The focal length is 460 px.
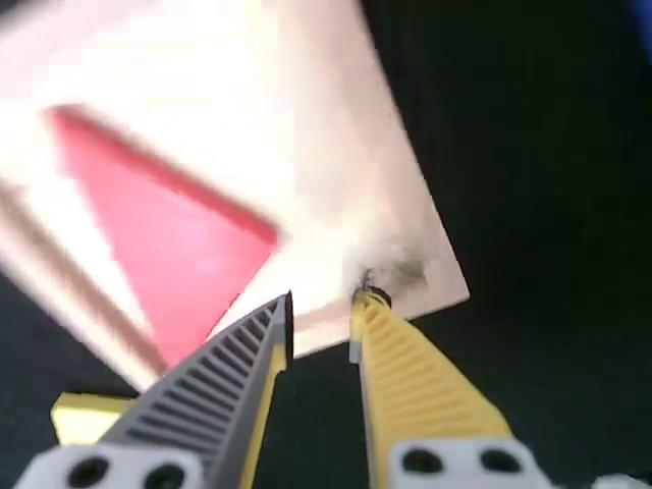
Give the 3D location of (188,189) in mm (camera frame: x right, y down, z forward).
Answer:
(-38, -15, 130)

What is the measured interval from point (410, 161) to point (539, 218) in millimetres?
43

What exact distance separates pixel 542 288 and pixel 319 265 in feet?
0.231

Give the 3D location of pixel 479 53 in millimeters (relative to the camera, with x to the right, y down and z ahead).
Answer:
(37, -45, 110)

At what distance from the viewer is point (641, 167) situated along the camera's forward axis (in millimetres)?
123

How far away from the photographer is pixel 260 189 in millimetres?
127

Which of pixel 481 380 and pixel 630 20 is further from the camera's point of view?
pixel 481 380

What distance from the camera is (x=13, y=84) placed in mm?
115

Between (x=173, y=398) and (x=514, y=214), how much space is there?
10.1cm

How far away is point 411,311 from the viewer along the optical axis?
146 millimetres

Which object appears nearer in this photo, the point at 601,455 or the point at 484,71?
the point at 484,71

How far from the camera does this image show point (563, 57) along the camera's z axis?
0.110 meters

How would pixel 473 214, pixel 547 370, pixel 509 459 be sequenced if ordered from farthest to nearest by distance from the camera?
pixel 547 370 → pixel 473 214 → pixel 509 459

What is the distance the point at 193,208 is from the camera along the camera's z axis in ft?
0.435

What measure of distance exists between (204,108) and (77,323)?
9.1cm

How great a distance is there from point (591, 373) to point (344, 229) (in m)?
0.105

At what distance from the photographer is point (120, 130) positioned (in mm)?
121

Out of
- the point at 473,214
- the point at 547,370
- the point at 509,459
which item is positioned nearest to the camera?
the point at 509,459

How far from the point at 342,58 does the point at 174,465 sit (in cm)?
9.1

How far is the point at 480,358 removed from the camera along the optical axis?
0.159 meters

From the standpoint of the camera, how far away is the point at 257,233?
0.443ft

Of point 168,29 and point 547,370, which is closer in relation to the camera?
point 168,29

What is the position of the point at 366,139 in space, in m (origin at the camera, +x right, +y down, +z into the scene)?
(0.011, -0.027, 0.118)
